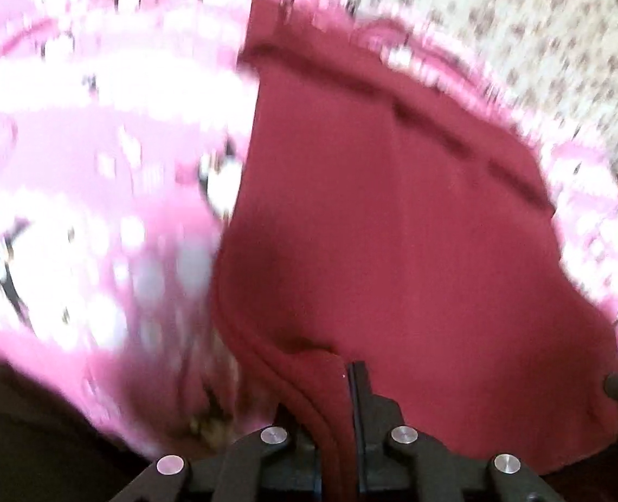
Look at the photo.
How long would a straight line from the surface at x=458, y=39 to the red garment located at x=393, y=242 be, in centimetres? approximately 50.2 centimetres
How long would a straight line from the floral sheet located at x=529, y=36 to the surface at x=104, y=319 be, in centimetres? approximately 78.2 centimetres
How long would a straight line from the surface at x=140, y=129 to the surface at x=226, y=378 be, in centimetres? approximately 15.6 centimetres
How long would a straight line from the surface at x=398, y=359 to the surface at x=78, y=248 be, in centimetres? approximately 17.8 centimetres
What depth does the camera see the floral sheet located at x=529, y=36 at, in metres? approximately 0.460 metres
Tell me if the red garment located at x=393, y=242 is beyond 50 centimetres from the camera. nope
